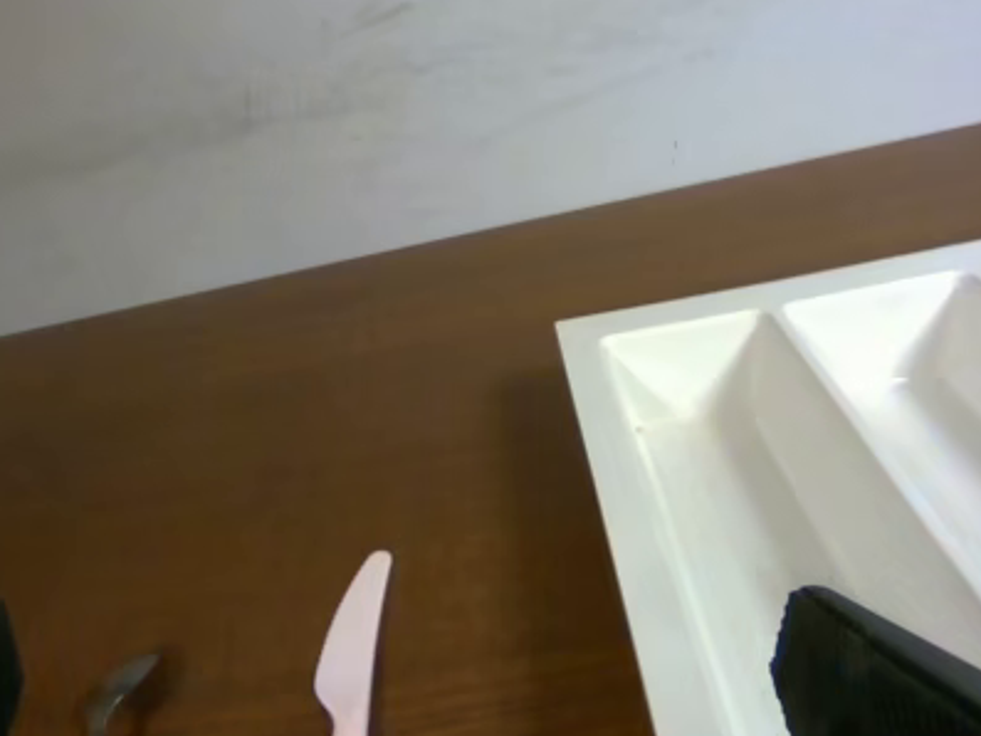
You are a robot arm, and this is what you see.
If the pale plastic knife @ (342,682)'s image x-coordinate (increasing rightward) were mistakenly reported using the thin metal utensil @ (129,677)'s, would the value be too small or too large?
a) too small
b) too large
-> a)
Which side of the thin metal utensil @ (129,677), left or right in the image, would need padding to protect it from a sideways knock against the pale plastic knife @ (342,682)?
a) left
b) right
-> b)
